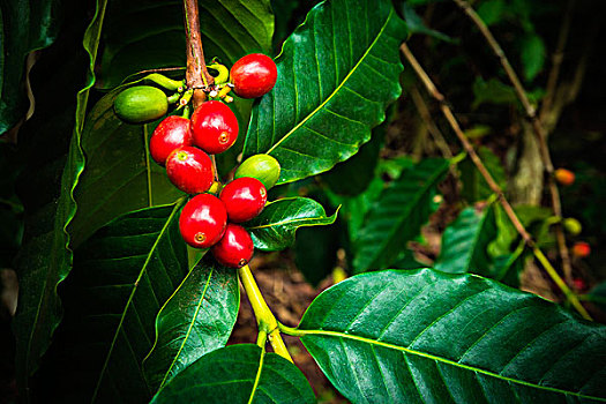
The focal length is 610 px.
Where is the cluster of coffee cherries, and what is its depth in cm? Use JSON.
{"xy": [197, 163], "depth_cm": 17.7}
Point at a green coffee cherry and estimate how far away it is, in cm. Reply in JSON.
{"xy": [141, 104], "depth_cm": 18.2}
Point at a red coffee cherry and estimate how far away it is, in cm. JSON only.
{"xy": [203, 221], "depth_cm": 17.1}
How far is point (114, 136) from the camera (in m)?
0.221
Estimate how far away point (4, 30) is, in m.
0.198
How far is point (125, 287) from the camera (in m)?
0.199
